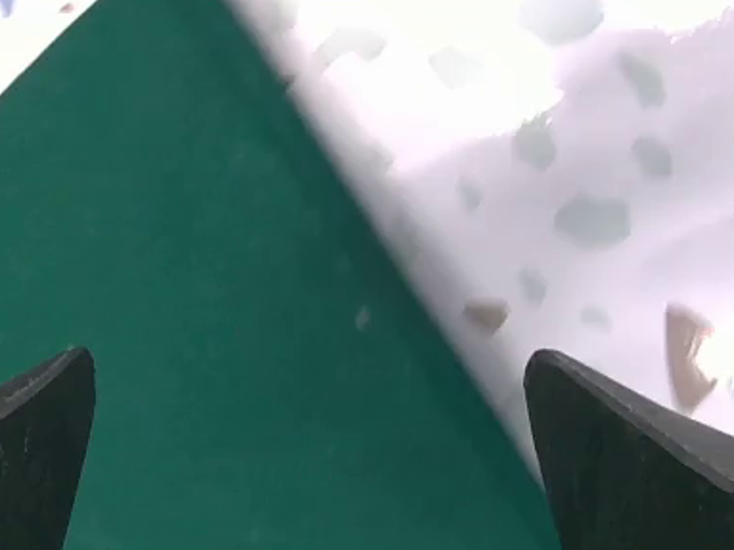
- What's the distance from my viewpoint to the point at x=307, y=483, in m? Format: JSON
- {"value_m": 0.227}
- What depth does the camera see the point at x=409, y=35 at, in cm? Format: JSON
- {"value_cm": 19.0}
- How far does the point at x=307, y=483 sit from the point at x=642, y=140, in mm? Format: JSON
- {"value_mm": 134}
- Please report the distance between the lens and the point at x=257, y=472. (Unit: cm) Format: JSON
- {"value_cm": 23.1}
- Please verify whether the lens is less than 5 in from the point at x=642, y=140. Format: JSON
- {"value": false}
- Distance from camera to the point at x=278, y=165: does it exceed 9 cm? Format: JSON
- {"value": true}
